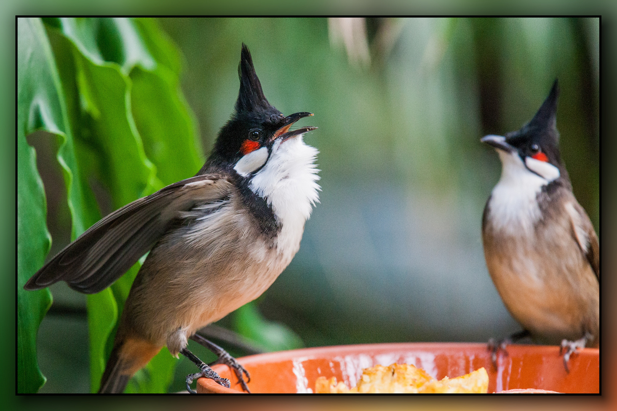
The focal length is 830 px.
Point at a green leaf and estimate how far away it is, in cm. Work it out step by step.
Position in the image: (32, 187)
Edge pixels: (29, 391), (38, 21)
Size in pixels = √((38 - 29)² + (391 - 21)²) = 370 px
Physical size ≈ 15.4 cm
Distance from the camera = focal length · physical size / size in pixels = 830 · 15.4 / 370 = 34.5 cm
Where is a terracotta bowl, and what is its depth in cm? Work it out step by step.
Position in the image: (419, 355)
Edge pixels: (197, 383), (598, 364)
Size in pixels = √((598 - 197)² + (383 - 364)²) = 401 px
Physical size ≈ 16.1 cm
Distance from the camera = focal length · physical size / size in pixels = 830 · 16.1 / 401 = 33.3 cm
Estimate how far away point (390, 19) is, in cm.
35.4
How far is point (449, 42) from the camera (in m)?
0.353
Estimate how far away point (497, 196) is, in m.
0.352
